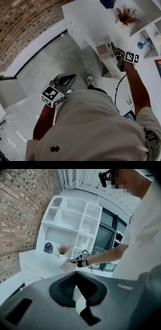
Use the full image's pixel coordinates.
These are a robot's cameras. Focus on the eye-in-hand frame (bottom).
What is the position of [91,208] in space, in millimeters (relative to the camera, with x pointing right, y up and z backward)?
(257, 852, -798)

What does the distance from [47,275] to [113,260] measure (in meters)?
0.660

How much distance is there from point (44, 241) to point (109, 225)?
2.208 metres

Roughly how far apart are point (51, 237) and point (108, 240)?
1849 mm

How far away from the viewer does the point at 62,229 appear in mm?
810

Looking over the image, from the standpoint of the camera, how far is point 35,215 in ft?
1.590

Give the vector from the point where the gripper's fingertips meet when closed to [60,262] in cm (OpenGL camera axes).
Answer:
(-27.0, -13.2, -51.5)

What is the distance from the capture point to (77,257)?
429 millimetres

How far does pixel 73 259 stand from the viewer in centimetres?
42.8

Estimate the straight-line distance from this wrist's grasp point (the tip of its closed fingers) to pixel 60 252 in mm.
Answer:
676

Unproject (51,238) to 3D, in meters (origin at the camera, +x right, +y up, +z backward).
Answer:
(-0.644, 0.239, -0.924)

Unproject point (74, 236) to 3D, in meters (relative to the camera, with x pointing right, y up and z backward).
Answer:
(-0.114, 0.274, -0.989)

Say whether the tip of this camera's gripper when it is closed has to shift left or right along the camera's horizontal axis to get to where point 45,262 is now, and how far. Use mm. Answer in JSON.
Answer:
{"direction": "left", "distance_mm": 402}

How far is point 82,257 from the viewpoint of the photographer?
0.409 meters

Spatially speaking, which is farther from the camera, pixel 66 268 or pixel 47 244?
pixel 47 244

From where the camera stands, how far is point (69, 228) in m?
0.708

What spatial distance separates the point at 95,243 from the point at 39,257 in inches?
60.82

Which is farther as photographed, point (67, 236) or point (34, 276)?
point (67, 236)

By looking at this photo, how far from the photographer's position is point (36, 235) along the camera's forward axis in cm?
69.0

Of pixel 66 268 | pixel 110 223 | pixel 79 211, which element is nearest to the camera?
pixel 66 268

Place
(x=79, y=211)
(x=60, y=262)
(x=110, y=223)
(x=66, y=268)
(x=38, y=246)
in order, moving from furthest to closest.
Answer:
(x=110, y=223) > (x=79, y=211) > (x=38, y=246) > (x=60, y=262) > (x=66, y=268)

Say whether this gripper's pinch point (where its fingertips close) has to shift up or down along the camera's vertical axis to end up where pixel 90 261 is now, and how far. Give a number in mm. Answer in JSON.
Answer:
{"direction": "down", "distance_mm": 54}

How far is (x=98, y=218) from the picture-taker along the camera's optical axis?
0.740m

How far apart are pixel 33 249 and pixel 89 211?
148.1 centimetres

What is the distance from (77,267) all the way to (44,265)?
0.427 metres

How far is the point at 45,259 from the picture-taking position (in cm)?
54.4
